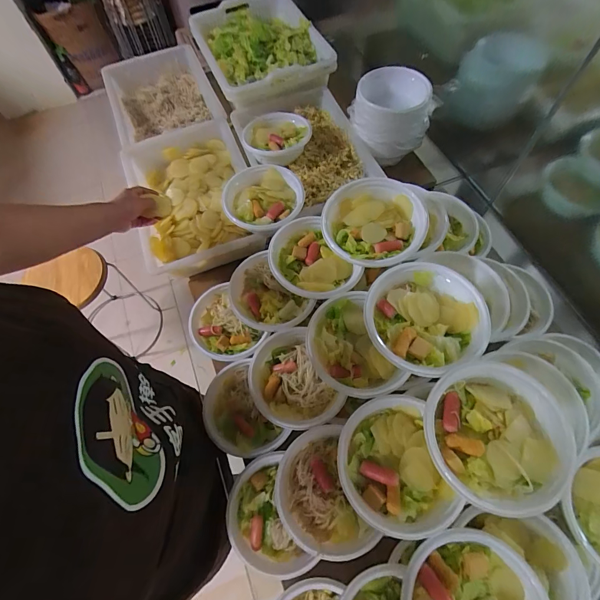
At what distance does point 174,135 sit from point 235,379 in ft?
2.76

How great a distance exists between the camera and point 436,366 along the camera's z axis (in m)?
0.46

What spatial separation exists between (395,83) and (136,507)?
3.960 feet

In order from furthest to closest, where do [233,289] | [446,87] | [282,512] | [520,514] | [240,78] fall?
[240,78] > [446,87] > [233,289] > [282,512] > [520,514]

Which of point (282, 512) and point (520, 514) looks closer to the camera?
point (520, 514)

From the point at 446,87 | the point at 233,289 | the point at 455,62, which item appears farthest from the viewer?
the point at 455,62

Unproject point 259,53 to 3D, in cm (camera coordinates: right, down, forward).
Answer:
(-16.7, -102.2, 139.1)

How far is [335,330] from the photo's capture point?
0.55 meters

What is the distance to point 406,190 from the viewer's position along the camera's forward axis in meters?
0.60

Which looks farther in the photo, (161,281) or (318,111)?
(161,281)

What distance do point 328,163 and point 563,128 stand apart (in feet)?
2.41

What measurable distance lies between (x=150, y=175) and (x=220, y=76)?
15.29 inches

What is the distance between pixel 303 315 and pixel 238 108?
868 mm

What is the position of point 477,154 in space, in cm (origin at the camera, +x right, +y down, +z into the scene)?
(60.8, -49.9, 115.2)

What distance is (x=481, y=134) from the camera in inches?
43.10

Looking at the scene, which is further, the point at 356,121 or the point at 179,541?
the point at 356,121

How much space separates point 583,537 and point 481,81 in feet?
3.79

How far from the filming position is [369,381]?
0.54m

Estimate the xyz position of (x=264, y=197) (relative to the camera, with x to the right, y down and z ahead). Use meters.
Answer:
(-0.079, -0.229, 0.752)

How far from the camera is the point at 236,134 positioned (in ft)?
3.30

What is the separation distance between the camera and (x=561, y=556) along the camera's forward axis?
0.46 meters

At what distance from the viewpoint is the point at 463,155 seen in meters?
1.16

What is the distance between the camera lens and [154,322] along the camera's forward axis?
180.7 cm
